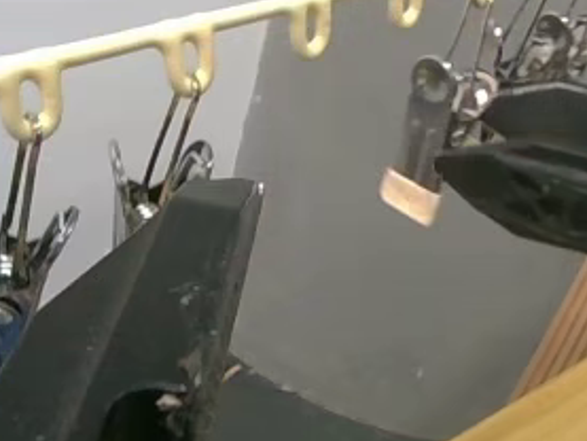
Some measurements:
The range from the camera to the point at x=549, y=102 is 23.0 cm.
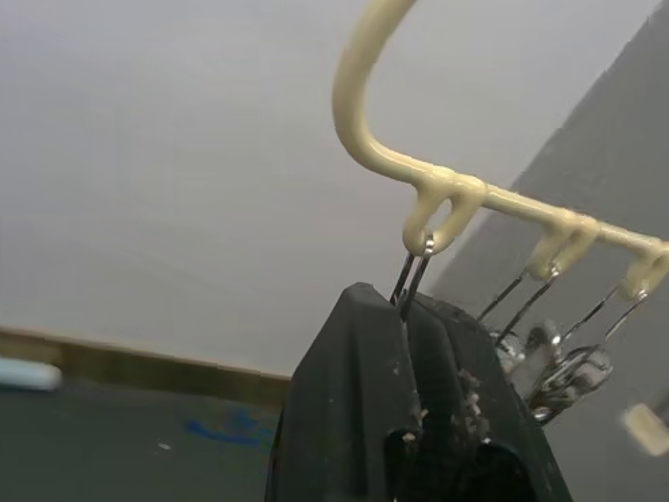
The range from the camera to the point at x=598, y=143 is 89.8 cm.
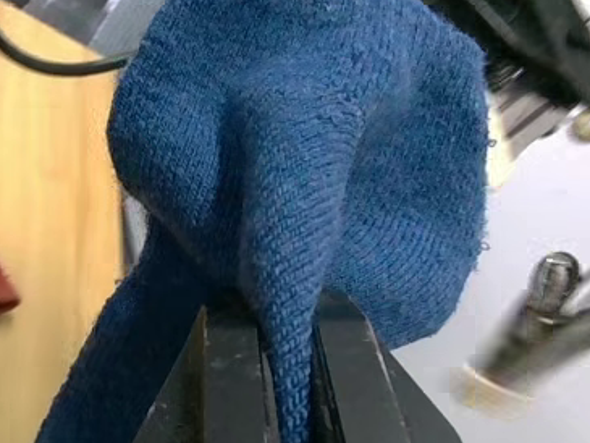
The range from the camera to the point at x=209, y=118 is 10.2 cm.
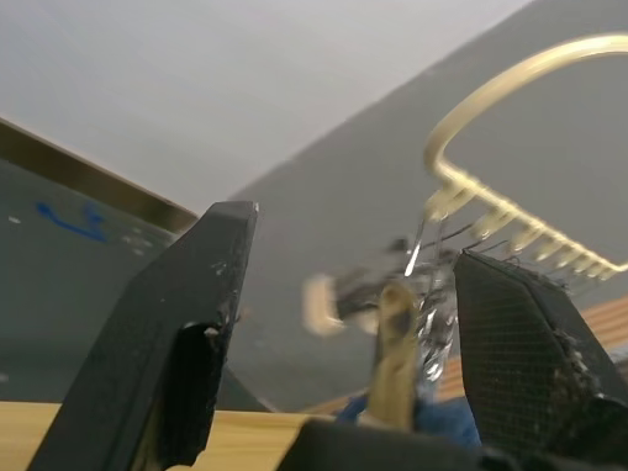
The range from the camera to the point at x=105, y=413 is 6.2 cm.
